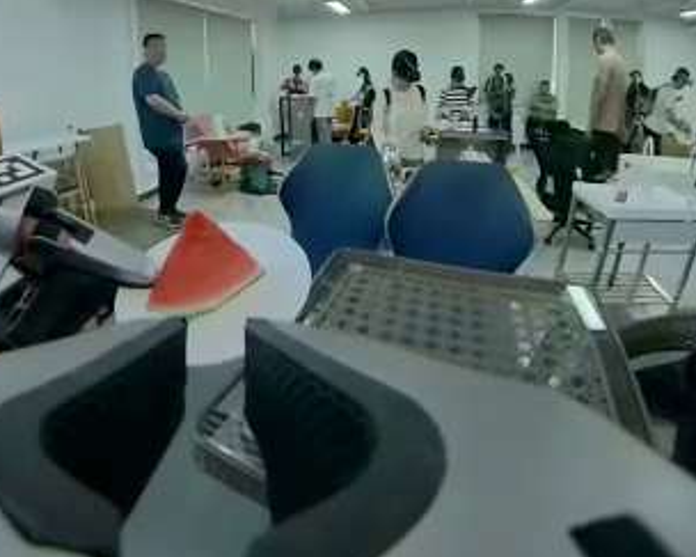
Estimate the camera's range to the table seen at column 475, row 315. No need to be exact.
0.7 m
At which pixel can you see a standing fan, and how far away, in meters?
standing fan not found
